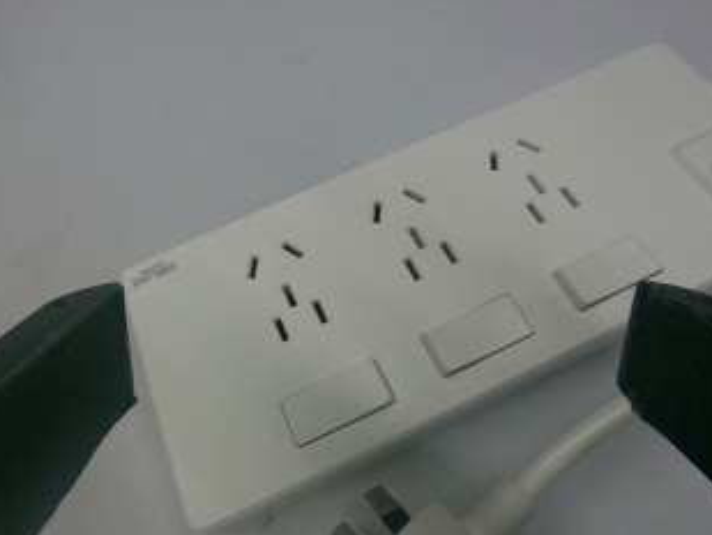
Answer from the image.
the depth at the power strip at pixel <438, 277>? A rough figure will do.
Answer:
6 inches
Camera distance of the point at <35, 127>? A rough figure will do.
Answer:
9 inches
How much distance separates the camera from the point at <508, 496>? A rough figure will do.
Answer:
5 inches
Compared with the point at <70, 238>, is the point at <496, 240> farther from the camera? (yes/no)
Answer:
no
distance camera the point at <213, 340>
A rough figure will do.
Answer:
6 inches
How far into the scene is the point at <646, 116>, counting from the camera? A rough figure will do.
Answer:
7 inches
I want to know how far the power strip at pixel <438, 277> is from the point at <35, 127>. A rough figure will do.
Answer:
8 inches
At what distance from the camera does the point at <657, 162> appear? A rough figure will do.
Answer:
7 inches
